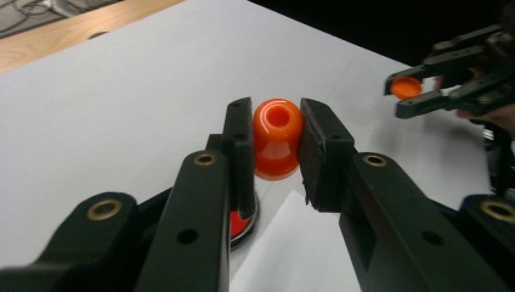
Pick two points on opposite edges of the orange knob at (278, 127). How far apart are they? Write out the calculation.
Real size ~ 3.3 cm
Endpoints: (278, 99), (278, 179)
Size in pixels = 179 - 99 = 80 px
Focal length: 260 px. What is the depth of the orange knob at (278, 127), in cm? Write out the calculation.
Depth = focal length * real size / size in pixels = 260 * 3.3 / 80 = 10.7 cm
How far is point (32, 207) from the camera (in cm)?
19.0
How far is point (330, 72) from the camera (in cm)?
37.9
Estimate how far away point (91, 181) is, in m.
0.21
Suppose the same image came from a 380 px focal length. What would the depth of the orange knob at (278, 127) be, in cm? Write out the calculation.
Depth = focal length * real size / size in pixels = 380 * 3.3 / 80 = 15.7 cm
